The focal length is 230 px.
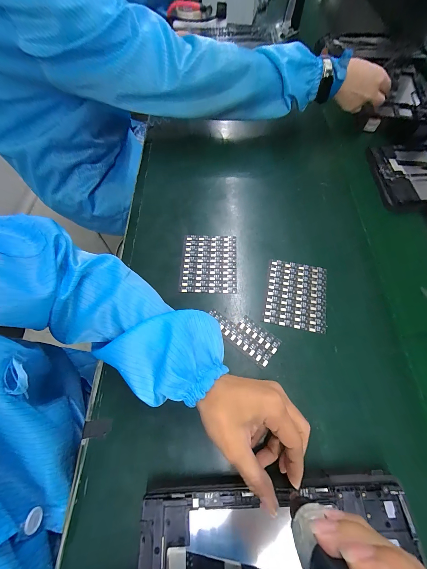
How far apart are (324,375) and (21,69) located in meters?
0.667

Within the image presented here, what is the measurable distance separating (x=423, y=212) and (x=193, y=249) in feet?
1.373

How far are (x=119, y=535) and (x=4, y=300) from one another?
0.837ft

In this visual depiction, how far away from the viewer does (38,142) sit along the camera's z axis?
49.0 cm

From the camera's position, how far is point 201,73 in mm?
397

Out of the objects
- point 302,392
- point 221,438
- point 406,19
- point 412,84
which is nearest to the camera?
point 221,438

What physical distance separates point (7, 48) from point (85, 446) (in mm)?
595

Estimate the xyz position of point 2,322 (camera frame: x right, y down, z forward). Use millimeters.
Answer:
(-176, 32, 192)

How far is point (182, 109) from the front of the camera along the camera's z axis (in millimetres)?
443

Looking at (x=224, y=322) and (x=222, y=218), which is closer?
(x=224, y=322)

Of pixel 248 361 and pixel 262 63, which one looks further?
pixel 262 63

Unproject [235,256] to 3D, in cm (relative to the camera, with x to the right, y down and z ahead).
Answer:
(3.4, -4.4, 35.7)

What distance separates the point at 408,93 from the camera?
0.544 metres

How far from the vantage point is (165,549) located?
7.97 inches

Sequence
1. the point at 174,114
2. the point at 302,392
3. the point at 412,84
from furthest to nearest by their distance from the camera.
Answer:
the point at 412,84
the point at 174,114
the point at 302,392

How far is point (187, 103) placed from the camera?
0.422 metres

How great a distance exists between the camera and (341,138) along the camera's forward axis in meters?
0.536

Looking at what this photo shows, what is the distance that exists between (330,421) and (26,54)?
68.6 cm

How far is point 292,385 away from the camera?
28.0cm

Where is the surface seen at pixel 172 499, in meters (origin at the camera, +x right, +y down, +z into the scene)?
(-0.039, 0.204, 0.218)

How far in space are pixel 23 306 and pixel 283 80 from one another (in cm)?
53.3

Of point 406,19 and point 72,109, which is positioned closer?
point 72,109

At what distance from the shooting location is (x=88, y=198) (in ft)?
2.030
